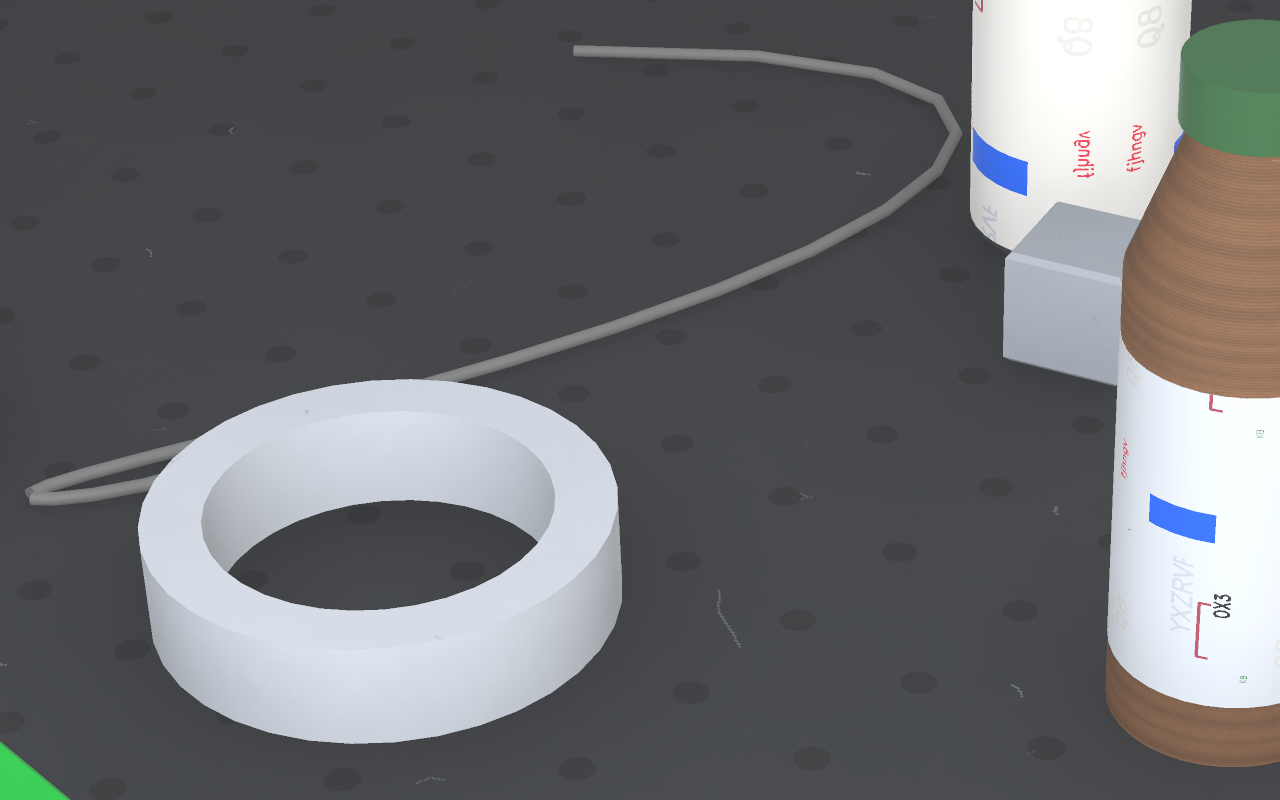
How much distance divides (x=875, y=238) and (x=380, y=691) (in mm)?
231

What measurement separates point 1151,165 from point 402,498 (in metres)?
0.205

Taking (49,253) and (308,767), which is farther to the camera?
(49,253)

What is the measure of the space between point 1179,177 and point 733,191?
0.886 ft

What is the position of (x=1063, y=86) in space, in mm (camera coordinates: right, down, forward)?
(102, -75, 831)

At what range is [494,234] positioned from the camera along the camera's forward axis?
89.0 centimetres

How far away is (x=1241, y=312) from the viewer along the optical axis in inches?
25.20

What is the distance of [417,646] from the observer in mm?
701

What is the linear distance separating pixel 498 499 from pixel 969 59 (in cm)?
25.1

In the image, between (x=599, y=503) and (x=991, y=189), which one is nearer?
(x=599, y=503)

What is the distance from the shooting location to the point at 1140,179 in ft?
2.782

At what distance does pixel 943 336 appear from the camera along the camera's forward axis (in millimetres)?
839

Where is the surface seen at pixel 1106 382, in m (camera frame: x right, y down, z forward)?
(0.110, -0.004, 0.816)

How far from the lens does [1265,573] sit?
670 mm

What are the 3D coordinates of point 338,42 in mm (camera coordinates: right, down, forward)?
(-86, -102, 987)

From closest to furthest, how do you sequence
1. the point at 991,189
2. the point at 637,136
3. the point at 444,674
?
1. the point at 444,674
2. the point at 991,189
3. the point at 637,136

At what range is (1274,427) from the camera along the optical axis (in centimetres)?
65.2

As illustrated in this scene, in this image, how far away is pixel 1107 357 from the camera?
812 mm

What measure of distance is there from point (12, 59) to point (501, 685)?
0.347 metres

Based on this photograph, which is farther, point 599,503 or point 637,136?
point 637,136

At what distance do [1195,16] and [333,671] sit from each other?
38.9 cm

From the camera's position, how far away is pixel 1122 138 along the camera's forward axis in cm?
83.9

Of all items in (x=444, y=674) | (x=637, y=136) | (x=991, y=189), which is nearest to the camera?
(x=444, y=674)
